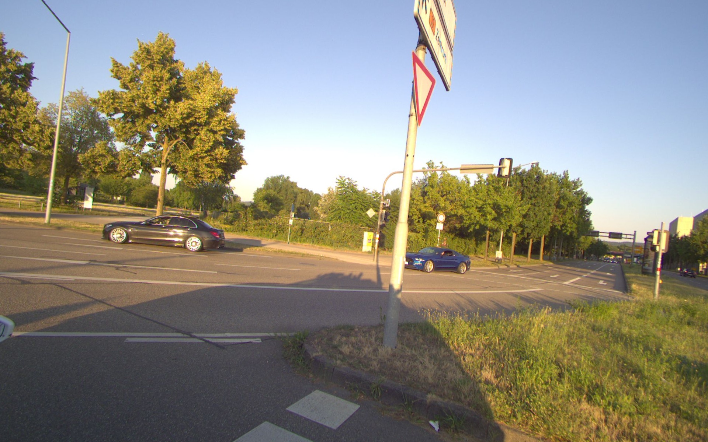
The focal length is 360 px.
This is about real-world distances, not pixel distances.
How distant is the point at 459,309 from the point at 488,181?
27546 mm

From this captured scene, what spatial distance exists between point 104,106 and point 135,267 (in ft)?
43.0

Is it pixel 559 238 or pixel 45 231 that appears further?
pixel 559 238

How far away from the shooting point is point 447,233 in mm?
39368

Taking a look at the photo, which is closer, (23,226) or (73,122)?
(23,226)

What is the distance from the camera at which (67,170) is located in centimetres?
2645

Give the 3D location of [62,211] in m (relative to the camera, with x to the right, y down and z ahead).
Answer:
(-22.12, -1.44, 27.41)

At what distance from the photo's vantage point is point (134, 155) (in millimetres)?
20254

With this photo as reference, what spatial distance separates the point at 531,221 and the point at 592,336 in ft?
120

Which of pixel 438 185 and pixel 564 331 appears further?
pixel 438 185

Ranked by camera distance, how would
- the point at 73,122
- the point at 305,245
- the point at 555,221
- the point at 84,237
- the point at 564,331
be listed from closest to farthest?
1. the point at 564,331
2. the point at 84,237
3. the point at 305,245
4. the point at 73,122
5. the point at 555,221

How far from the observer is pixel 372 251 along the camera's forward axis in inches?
1081

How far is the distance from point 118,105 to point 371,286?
53.0 feet

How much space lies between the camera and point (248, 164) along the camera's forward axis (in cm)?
2276

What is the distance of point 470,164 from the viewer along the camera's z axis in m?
19.4

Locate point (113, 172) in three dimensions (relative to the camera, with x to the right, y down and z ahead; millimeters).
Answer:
(-13273, -3078, 19957)

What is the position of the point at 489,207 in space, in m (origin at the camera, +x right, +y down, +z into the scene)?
(12.00, -2.01, 32.51)

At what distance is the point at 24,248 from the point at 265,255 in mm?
9589

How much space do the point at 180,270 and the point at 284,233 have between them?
2136cm

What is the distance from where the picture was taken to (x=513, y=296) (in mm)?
12866

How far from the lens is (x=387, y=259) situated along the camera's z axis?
25026 millimetres

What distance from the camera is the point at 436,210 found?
33086 millimetres

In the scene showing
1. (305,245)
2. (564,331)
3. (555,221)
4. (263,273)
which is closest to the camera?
(564,331)
